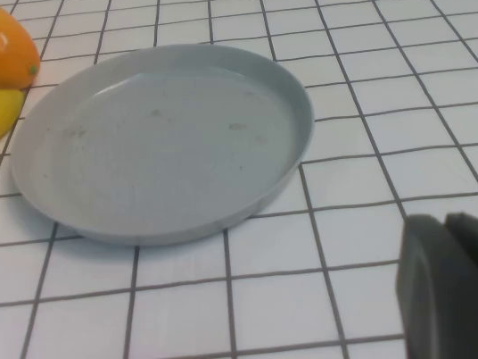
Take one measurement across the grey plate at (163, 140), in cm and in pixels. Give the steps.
True span ≈ 19.0 cm
Edge pixels: (11, 167), (313, 124)
Span in the image = √((313 - 11)² + (167 - 124)²) = 305 px
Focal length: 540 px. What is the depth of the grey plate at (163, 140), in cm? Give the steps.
Depth = focal length · true span / span in the image = 540 · 19.0 / 305 = 33.6 cm
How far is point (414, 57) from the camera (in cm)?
41.1
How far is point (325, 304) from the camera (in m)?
0.26
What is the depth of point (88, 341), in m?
0.26
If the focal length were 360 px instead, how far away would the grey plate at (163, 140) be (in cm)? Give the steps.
Depth = focal length · true span / span in the image = 360 · 19.0 / 305 = 22.4 cm
